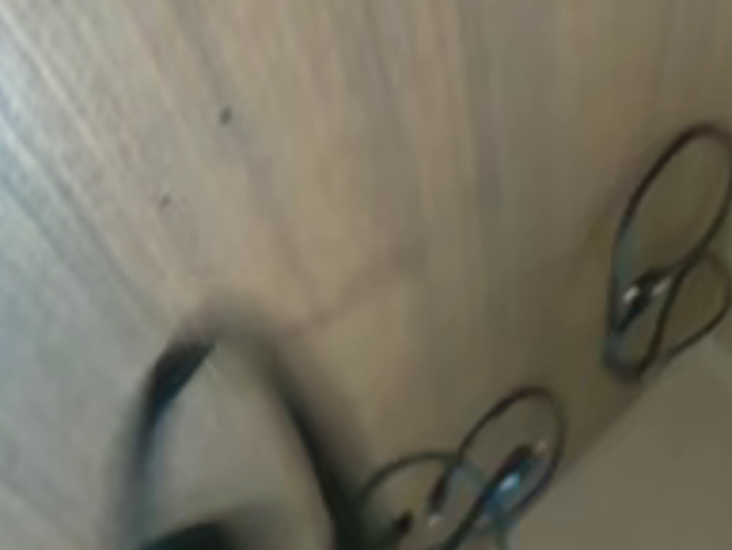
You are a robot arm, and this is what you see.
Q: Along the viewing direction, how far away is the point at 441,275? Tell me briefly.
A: About 599 millimetres from the camera.
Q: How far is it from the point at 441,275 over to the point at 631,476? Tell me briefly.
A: Estimated: 514 millimetres.
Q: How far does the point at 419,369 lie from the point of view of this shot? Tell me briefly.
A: That's 654 millimetres.
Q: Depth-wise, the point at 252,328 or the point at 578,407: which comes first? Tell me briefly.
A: Looks like the point at 252,328.
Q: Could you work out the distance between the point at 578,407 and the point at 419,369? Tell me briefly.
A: They're about 321 millimetres apart.
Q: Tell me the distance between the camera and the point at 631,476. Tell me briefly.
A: Roughly 1044 millimetres.
